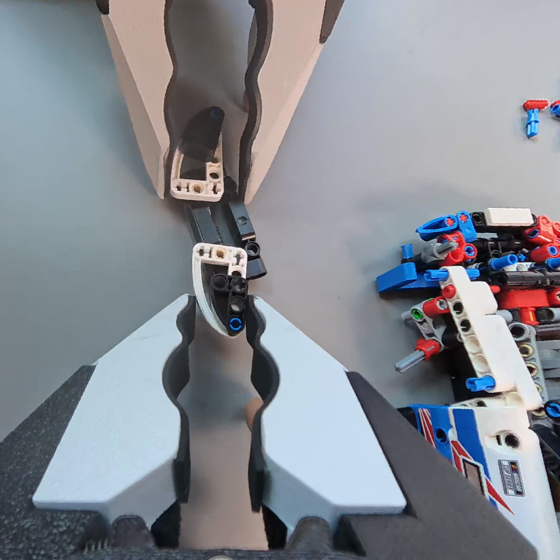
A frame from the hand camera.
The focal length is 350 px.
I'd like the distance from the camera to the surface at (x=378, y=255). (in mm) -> 198 mm.
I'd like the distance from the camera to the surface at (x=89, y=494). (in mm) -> 54 mm.
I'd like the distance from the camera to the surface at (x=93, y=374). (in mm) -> 82 mm.
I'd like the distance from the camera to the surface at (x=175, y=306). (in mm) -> 118 mm.
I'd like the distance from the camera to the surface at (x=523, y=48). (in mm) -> 284 mm.
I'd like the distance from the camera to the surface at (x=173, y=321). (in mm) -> 109 mm.
